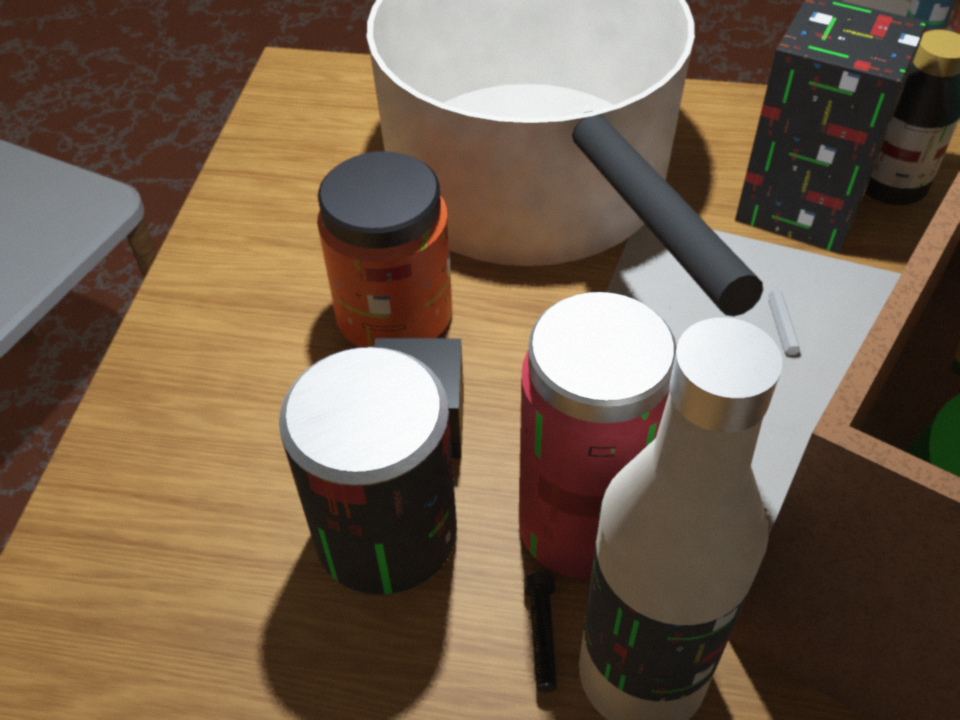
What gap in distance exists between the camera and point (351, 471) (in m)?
0.41

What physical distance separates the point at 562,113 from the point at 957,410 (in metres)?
0.38

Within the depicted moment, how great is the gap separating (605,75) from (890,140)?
20.5 cm

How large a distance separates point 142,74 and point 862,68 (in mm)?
1941

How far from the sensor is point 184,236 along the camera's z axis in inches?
25.89

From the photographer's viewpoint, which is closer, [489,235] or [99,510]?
[99,510]

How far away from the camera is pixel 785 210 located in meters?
0.63

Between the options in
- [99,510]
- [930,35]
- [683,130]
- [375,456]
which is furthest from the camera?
[683,130]

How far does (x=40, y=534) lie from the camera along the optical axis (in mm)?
515

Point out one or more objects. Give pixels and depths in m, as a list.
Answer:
- pot [543,163]: 0.566 m
- box [826,119]: 0.571 m

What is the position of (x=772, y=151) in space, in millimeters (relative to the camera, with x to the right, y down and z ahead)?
(179, -128, 604)

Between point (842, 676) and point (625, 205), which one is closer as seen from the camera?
point (842, 676)

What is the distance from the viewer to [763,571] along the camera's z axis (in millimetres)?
416

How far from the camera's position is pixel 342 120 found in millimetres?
734

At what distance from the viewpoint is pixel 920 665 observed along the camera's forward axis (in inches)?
15.56

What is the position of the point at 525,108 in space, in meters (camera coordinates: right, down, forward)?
(0.034, -0.187, 0.732)

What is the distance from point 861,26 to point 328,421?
0.39 metres

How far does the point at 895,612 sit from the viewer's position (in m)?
0.38
